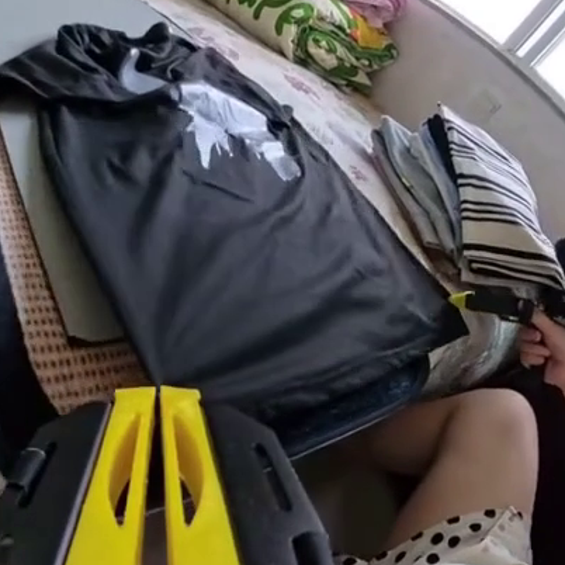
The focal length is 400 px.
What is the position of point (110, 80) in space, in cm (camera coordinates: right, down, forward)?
(-21.0, -28.8, 48.7)

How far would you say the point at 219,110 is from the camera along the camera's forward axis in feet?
1.99

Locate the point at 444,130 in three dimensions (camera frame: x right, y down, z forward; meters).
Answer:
(0.398, -0.369, 0.923)

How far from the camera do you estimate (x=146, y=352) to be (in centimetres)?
27.6

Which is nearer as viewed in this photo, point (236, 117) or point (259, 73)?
point (236, 117)

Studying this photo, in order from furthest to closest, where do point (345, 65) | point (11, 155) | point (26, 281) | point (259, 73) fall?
1. point (345, 65)
2. point (259, 73)
3. point (11, 155)
4. point (26, 281)

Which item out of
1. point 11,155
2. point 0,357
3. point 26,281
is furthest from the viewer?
point 11,155

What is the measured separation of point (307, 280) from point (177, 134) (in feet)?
0.80

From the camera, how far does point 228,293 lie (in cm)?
37.0

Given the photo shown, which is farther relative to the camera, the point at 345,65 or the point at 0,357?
the point at 345,65

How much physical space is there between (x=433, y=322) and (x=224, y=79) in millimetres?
540

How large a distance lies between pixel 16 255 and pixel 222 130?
0.38 meters

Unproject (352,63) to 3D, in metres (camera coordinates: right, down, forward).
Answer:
(0.359, -0.977, 1.718)

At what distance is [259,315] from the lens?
14.91 inches

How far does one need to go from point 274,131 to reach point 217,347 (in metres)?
0.47

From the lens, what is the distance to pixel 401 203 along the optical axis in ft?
3.04

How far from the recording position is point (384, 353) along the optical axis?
1.620 ft

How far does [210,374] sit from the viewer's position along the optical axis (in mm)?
308

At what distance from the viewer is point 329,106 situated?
4.178 ft

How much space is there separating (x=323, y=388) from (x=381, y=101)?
186.9 centimetres

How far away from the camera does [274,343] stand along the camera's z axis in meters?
0.37

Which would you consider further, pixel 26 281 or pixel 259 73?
pixel 259 73

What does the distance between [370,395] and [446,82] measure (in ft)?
5.74
